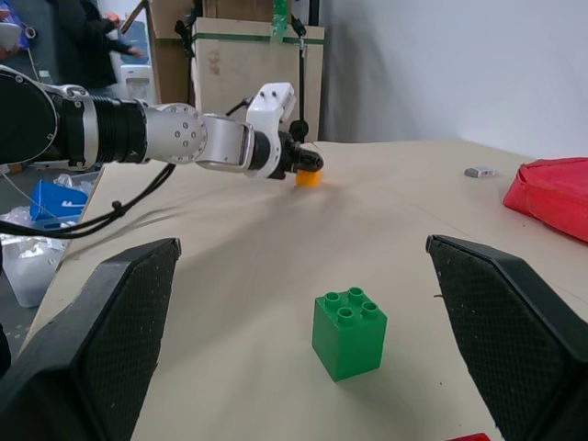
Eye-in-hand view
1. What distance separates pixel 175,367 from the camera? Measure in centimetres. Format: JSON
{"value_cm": 22.2}
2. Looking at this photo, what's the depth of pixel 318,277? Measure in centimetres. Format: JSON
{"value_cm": 31.6}
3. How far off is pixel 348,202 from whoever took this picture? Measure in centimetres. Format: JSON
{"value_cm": 48.1}
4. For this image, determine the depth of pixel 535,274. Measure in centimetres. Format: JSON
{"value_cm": 7.2}
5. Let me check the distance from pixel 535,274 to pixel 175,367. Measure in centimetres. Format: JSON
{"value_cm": 20.9}
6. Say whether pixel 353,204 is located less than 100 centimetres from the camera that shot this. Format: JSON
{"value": true}
